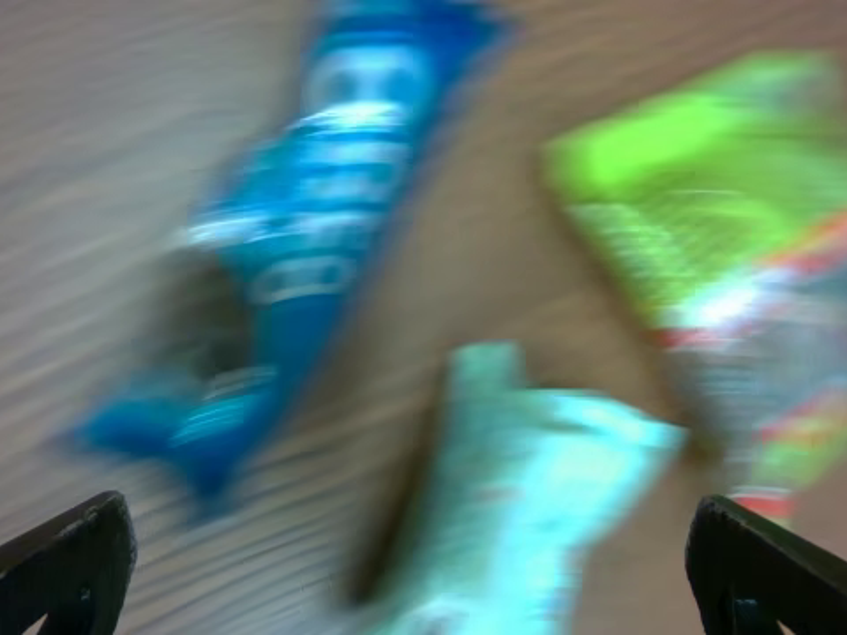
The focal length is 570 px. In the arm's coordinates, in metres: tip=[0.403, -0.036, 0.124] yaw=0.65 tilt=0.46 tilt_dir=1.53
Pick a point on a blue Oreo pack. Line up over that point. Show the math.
Blue Oreo pack: pixel (297, 221)
Going straight down, the gripper lands at: (309, 382)
Gap right in the picture ≈ -0.006 m
Gap up in the picture ≈ 0.056 m
Picture right, in the arm's axes = (cos(yaw), sin(yaw)) = (cos(0.65), sin(0.65)) = (0.796, 0.605)
Picture up, in the arm's axes = (-sin(yaw), cos(yaw)) = (-0.605, 0.796)
Move = gap right * picture right + gap up * picture up = -0.006 * (0.796, 0.605) + 0.056 * (-0.605, 0.796) = (-0.039, 0.041) m
Target = tip + move = (0.403, -0.036) + (-0.039, 0.041) = (0.364, 0.005) m
Length of the move = sqrt((-0.039)^2 + 0.041^2) = 0.057 m
Lined up before the move (within 0.02 m)? 0.057 >= 0.02, so no
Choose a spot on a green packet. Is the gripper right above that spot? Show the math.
Green packet: pixel (752, 226)
Going straight down, the gripper lands at: (309, 382)
Gap right in the picture ≈ 0.202 m
Gap up in the picture ≈ 0.062 m
Picture right, in the arm's axes = (cos(yaw), sin(yaw)) = (cos(0.65), sin(0.65)) = (0.796, 0.605)
Picture up, in the arm's axes = (-sin(yaw), cos(yaw)) = (-0.605, 0.796)
Move = gap right * picture right + gap up * picture up = 0.202 * (0.796, 0.605) + 0.062 * (-0.605, 0.796) = (0.123, 0.172) m
Target = tip + move = (0.403, -0.036) + (0.123, 0.172) = (0.526, 0.136) m
Length of the move = sqrt(0.123^2 + 0.172^2) = 0.211 m
Lined up (within 0.02 m)? 0.211 >= 0.02, so no
